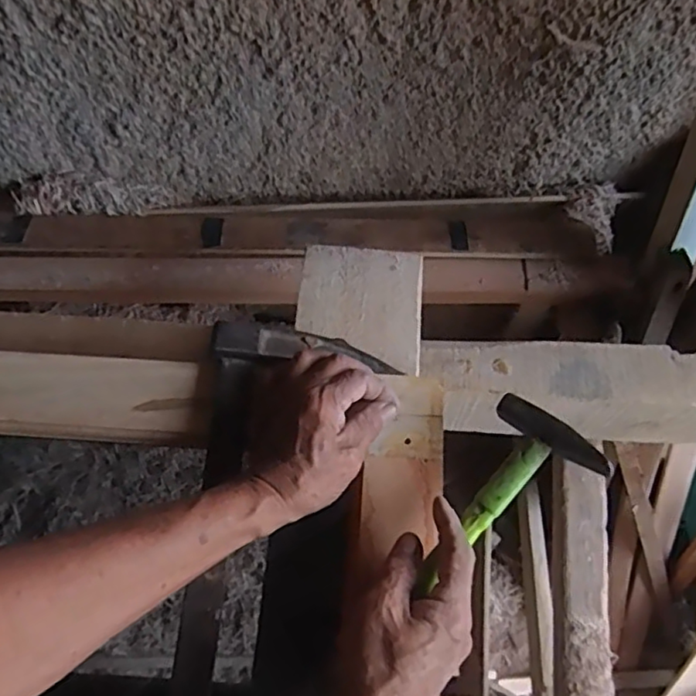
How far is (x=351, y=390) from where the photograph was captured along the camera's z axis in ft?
1.493

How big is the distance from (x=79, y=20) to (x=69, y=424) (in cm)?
40.0

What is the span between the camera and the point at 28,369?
527 millimetres

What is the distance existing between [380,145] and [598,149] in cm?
27.3

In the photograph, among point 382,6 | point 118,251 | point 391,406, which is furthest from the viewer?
point 118,251

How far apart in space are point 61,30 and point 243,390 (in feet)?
1.398

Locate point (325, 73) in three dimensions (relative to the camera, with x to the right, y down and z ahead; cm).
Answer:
(-2.5, -29.8, 66.4)

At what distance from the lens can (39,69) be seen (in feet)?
2.177

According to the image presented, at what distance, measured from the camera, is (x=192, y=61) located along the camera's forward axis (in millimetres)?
656

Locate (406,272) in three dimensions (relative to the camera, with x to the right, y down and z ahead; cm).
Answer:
(5.6, -7.2, 58.9)

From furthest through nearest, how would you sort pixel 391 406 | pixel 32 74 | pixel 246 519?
pixel 32 74 → pixel 391 406 → pixel 246 519

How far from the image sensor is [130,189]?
80.5cm

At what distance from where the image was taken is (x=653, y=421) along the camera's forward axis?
0.629m

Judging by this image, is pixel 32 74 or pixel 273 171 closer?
pixel 32 74

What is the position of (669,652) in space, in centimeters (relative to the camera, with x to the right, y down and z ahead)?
(56.1, 53.1, 107.0)

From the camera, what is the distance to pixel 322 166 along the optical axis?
793 millimetres

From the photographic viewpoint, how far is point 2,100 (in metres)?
0.701

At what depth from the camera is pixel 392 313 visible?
0.572 m

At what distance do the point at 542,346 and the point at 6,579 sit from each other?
19.25 inches

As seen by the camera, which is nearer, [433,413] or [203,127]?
[433,413]

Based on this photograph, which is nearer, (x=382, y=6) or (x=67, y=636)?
(x=67, y=636)

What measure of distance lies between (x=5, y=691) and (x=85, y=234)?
0.565 metres

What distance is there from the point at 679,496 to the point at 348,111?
0.723m
